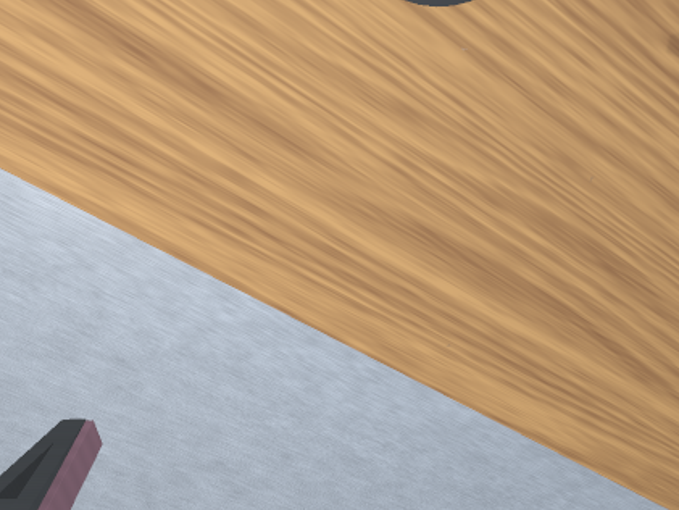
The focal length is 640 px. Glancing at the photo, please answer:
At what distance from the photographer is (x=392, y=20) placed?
0.290 m

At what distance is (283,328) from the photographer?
4.619 ft

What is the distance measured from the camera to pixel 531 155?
1.069 feet

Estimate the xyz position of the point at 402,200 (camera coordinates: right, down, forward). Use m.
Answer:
(0.035, -0.030, 0.345)

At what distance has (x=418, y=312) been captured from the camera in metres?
0.390

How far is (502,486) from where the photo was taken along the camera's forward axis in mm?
1702

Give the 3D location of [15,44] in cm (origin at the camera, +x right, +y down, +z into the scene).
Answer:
(-14.9, -9.8, 30.7)

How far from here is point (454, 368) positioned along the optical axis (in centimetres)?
41.6

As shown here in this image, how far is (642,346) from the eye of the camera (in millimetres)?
399

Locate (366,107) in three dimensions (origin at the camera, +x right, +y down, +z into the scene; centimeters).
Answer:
(1.4, -7.4, 31.6)

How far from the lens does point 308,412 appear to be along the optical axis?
61.30 inches

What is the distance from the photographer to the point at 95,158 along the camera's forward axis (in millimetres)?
340
